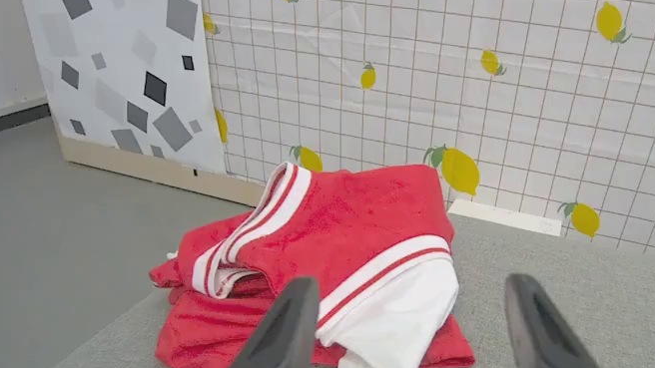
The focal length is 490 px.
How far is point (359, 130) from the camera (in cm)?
102.2
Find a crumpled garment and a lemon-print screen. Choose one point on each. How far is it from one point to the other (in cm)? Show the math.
Crumpled garment: at (363, 226), depth ≈ 32.7 cm
Lemon-print screen: at (603, 115), depth ≈ 84.5 cm
Difference across the image ≈ 44.7 cm
Depth difference = 84.5 - 32.7 = 51.8 cm
Straight-line distance = √(difference across the image² + depth difference²) = √(44.7² + 51.8²) = 68.4 cm
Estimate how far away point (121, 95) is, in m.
1.202
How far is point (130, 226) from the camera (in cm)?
116.5
